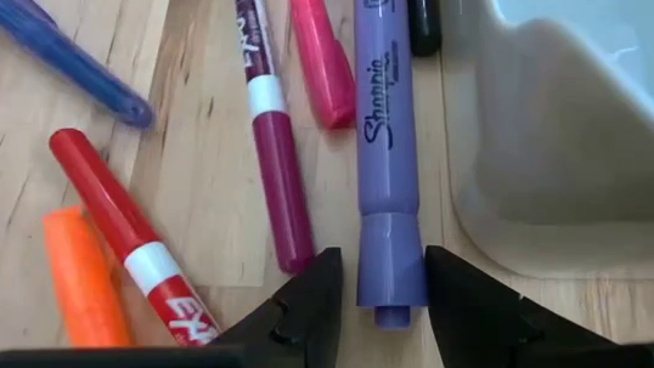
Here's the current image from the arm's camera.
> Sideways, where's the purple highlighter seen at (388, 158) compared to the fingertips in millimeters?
1 left
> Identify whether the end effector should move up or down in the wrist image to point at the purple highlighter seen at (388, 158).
up
